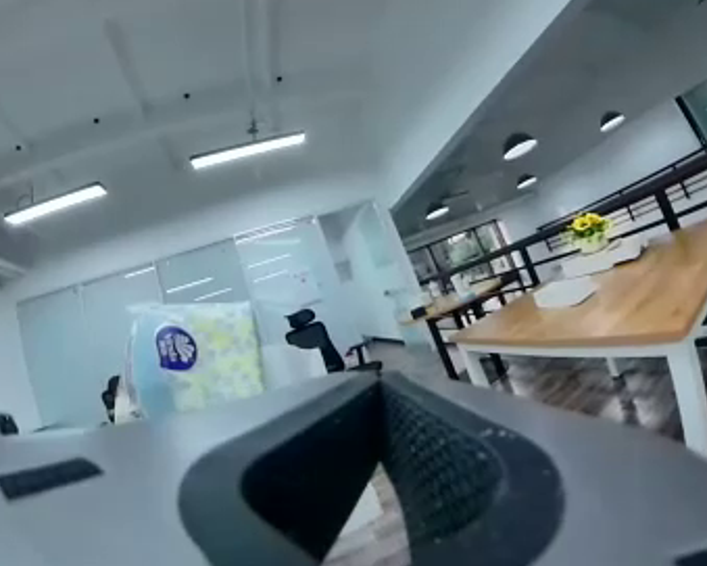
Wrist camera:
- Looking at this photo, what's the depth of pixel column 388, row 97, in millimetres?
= 3369
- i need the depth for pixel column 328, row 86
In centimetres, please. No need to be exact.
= 334
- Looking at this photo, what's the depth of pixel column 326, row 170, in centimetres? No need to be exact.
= 430
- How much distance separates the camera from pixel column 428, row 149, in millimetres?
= 3063
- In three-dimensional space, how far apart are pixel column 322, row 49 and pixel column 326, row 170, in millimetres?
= 1736
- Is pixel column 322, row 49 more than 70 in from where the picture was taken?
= yes
